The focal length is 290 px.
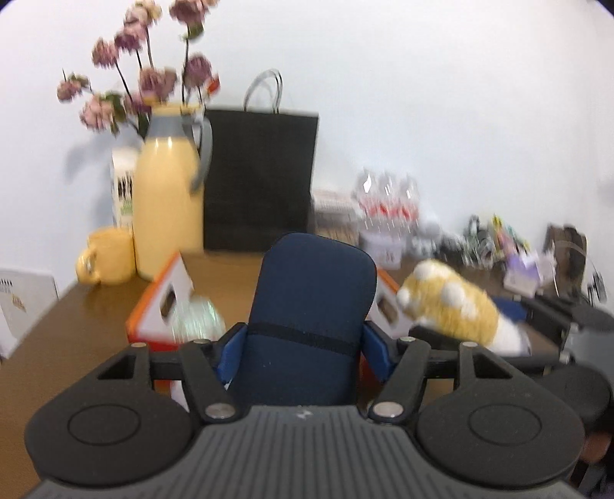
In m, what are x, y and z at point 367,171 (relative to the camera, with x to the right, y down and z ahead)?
(0.159, -0.217, 0.703)

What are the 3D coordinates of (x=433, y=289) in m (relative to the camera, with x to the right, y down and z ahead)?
(0.091, 0.023, 0.190)

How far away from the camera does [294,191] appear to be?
23.72 inches

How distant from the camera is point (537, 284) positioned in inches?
22.55

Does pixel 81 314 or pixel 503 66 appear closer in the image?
pixel 81 314

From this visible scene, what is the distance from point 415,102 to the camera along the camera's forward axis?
672mm

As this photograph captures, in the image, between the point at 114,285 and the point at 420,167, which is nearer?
the point at 114,285

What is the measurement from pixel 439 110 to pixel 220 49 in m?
0.622

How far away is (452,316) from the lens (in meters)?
0.162

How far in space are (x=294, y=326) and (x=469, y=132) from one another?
0.880m

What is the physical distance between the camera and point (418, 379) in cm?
7.3

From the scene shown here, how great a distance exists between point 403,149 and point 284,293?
0.708 meters

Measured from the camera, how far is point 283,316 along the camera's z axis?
0.143m

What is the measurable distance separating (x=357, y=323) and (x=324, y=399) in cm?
4.3

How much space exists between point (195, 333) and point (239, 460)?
0.246 metres

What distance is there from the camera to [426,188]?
76.8 cm

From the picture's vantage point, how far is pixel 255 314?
144mm

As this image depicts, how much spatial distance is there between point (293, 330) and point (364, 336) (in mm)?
37

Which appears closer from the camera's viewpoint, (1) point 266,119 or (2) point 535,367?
(2) point 535,367

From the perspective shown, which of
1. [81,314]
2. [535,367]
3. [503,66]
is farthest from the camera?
[503,66]

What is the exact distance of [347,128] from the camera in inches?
26.73

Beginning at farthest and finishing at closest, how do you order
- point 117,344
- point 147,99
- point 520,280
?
1. point 520,280
2. point 147,99
3. point 117,344

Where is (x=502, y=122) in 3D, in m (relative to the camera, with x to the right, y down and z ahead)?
(0.667, -0.453, 0.720)
